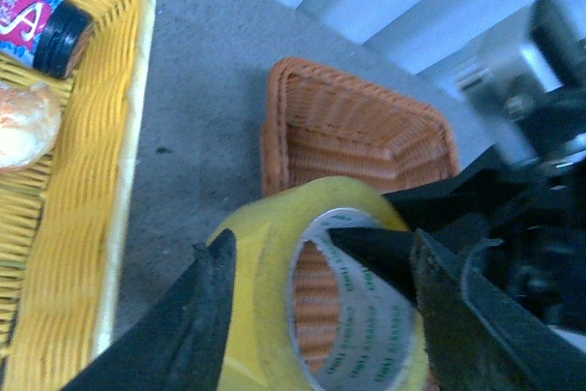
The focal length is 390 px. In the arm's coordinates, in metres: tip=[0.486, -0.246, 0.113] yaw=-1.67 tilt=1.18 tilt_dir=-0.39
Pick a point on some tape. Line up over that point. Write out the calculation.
Tape: at (265, 294)
Where the gripper would land: (246, 277)
Offset right in the image ≈ 0.008 m
Offset up in the image ≈ -0.004 m
Image right, in the arm's axes = (cos(yaw), sin(yaw)) = (cos(-1.67), sin(-1.67)) = (-0.099, -0.995)
Image up, in the arm's axes = (-sin(yaw), cos(yaw)) = (0.995, -0.099)
Move = offset right · image right + offset up · image up = 0.008 · (-0.099, -0.995) + (-0.004) · (0.995, -0.099) = (-0.005, -0.008) m
Goal = tip + move = (0.486, -0.246) + (-0.005, -0.008) = (0.481, -0.254) m
Length of the move = √((-0.005)² + (-0.008)²) = 0.009 m
Lined up before the move (within 0.02 m)? 0.009 < 0.02, so yes
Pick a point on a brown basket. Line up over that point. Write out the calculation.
Brown basket: at (361, 129)
Where the gripper would land: (246, 277)
Offset right in the image ≈ 0.195 m
Offset up in the image ≈ 0.224 m
Image right, in the arm's axes = (cos(yaw), sin(yaw)) = (cos(-1.67), sin(-1.67)) = (-0.099, -0.995)
Image up, in the arm's axes = (-sin(yaw), cos(yaw)) = (0.995, -0.099)
Move = offset right · image right + offset up · image up = 0.195 · (-0.099, -0.995) + 0.224 · (0.995, -0.099) = (0.204, -0.216) m
Goal = tip + move = (0.486, -0.246) + (0.204, -0.216) = (0.690, -0.462) m
Length of the move = √(0.204² + (-0.216)²) = 0.297 m
Lined up before the move (within 0.02 m)? 0.297 ≥ 0.02, so no
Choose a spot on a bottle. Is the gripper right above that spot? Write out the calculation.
Bottle: at (22, 8)
Where the gripper would land: (246, 277)
Offset right in the image ≈ -0.107 m
Offset up in the image ≈ 0.155 m
Image right, in the arm's axes = (cos(yaw), sin(yaw)) = (cos(-1.67), sin(-1.67)) = (-0.099, -0.995)
Image up, in the arm's axes = (-sin(yaw), cos(yaw)) = (0.995, -0.099)
Move = offset right · image right + offset up · image up = -0.107 · (-0.099, -0.995) + 0.155 · (0.995, -0.099) = (0.165, 0.091) m
Goal = tip + move = (0.486, -0.246) + (0.165, 0.091) = (0.651, -0.155) m
Length of the move = √(0.165² + 0.091²) = 0.188 m
Lined up (within 0.02 m)? 0.188 ≥ 0.02, so no
